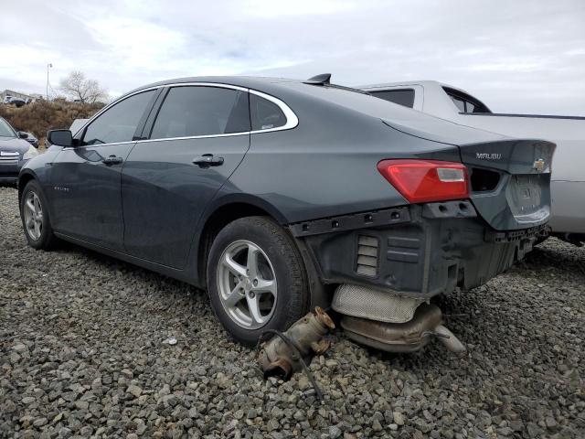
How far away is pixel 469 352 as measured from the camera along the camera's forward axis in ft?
9.46

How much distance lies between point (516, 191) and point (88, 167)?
3064mm

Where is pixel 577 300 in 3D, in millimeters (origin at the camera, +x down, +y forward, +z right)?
(645, 4043, 2271)

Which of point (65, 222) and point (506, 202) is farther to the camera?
point (65, 222)

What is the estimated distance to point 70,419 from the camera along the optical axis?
82.6 inches

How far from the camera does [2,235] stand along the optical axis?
535 cm

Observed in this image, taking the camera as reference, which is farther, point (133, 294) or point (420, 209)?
point (133, 294)

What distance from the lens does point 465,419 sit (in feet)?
7.33

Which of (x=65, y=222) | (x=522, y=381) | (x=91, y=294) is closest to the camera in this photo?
(x=522, y=381)

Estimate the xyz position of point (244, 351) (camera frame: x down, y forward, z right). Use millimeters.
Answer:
(724, 2777, -263)

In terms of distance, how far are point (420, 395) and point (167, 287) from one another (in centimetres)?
215

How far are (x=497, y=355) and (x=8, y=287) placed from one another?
327 centimetres

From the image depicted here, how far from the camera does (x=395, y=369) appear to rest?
254 cm

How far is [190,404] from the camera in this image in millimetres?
2232

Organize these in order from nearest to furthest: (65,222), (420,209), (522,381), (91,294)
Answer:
(420,209)
(522,381)
(91,294)
(65,222)

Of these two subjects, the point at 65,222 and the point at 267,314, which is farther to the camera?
the point at 65,222

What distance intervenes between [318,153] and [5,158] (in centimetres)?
899

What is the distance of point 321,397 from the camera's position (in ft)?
7.35

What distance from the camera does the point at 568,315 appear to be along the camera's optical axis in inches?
144

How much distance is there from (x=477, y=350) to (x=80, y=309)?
2487 millimetres

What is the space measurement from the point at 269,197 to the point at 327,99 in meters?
0.65

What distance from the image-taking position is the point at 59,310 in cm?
326

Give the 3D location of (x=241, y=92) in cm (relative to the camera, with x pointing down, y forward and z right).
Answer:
(-77, 306, -31)
